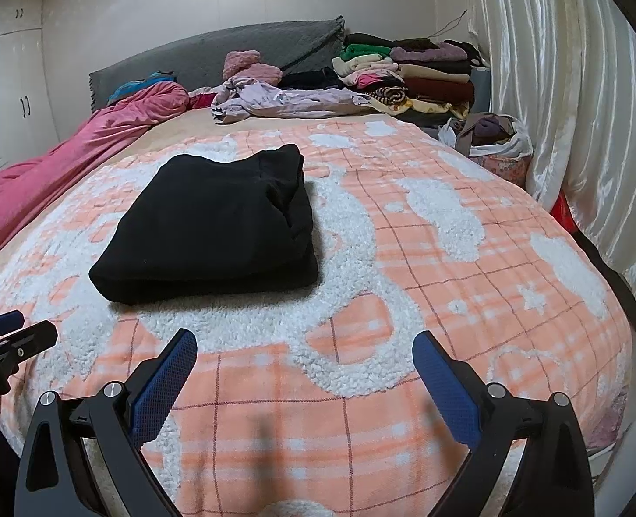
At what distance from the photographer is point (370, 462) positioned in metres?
0.12

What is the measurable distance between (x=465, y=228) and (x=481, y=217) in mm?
43

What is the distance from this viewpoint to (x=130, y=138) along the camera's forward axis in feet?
2.94

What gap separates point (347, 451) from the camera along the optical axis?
0.12m

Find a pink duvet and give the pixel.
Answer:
(44,177)

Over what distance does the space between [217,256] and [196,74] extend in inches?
82.79

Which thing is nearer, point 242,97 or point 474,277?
point 474,277

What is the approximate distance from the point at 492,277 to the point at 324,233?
0.17 metres

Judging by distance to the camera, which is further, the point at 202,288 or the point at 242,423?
the point at 202,288

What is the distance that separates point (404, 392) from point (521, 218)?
0.30 meters

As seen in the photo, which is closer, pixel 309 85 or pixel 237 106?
pixel 237 106

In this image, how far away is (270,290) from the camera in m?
0.21

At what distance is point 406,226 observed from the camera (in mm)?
270

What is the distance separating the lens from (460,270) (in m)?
0.22

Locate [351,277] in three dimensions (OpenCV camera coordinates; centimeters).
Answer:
(2.7, 1.5, 21.5)

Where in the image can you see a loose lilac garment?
[281, 100]

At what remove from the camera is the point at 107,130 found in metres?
0.74

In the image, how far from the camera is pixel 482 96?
1.30 metres

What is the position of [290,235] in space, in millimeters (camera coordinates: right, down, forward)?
(-20, -17, 194)
